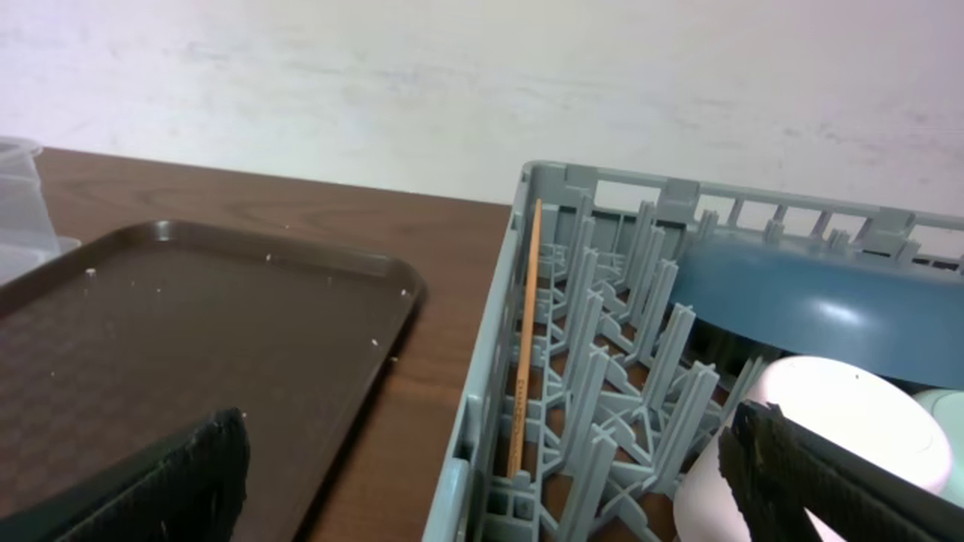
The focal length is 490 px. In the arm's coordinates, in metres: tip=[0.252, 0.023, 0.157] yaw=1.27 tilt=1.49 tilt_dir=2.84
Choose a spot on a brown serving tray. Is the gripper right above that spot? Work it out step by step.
Brown serving tray: at (189, 318)
Going straight down, the gripper lands: below the picture
Offset right in the picture ≈ -0.215 m
Offset up in the picture ≈ 0.241 m
Picture right, in the arm's axes = (cos(yaw), sin(yaw)) = (cos(1.27), sin(1.27)) = (0.296, 0.955)
Picture up, in the arm's axes = (-sin(yaw), cos(yaw)) = (-0.955, 0.296)
Move = offset right * picture right + offset up * picture up = -0.215 * (0.296, 0.955) + 0.241 * (-0.955, 0.296) = (-0.294, -0.134) m
New position = tip + move = (0.252, 0.023) + (-0.294, -0.134) = (-0.042, -0.111) m
Distance to move = sqrt((-0.294)^2 + (-0.134)^2) = 0.323 m
Lined up (within 0.02 m)? 0.323 >= 0.02, so no
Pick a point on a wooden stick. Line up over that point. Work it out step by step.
Wooden stick: at (517, 441)
Going straight down, the gripper lands: below the picture
Offset right in the picture ≈ 0.031 m
Offset up in the picture ≈ 0.132 m
Picture right, in the arm's axes = (cos(yaw), sin(yaw)) = (cos(1.27), sin(1.27)) = (0.296, 0.955)
Picture up, in the arm's axes = (-sin(yaw), cos(yaw)) = (-0.955, 0.296)
Move = offset right * picture right + offset up * picture up = 0.031 * (0.296, 0.955) + 0.132 * (-0.955, 0.296) = (-0.117, 0.069) m
New position = tip + move = (0.252, 0.023) + (-0.117, 0.069) = (0.135, 0.092) m
Distance to move = sqrt((-0.117)^2 + 0.069^2) = 0.136 m
Already lined up (within 0.02 m)? 0.136 >= 0.02, so no
